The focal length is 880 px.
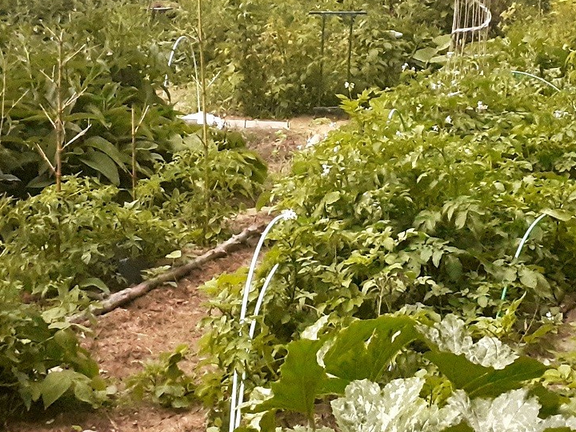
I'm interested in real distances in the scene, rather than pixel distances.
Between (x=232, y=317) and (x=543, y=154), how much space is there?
2178mm

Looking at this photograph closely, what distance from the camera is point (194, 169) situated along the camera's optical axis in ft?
15.8

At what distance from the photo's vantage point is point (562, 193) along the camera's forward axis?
12.5 feet

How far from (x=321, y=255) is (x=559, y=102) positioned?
2.69 m

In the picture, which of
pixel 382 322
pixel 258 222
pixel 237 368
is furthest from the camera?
pixel 258 222

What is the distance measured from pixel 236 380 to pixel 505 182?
1.68 m

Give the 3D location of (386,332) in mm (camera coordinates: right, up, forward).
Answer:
(221, -258, 1976)

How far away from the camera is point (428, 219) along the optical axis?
3.37 m

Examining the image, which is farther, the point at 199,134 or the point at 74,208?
the point at 199,134

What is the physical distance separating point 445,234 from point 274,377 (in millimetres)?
991

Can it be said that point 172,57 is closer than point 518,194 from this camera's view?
No

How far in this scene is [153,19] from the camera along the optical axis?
7.87 metres

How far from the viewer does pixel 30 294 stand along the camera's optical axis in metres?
3.75

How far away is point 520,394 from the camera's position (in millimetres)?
1813

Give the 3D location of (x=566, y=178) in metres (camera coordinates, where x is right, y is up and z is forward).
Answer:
(1.38, 0.19, 4.27)

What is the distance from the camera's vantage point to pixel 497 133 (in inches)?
184

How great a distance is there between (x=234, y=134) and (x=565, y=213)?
108 inches

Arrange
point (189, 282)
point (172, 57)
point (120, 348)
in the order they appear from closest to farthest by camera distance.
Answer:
point (120, 348) < point (189, 282) < point (172, 57)

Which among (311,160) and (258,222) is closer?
(311,160)

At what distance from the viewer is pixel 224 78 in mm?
8277

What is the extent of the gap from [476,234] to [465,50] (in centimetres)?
507

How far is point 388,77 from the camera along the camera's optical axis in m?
8.84

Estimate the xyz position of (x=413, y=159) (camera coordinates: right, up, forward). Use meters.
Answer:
(0.51, 0.23, 3.58)
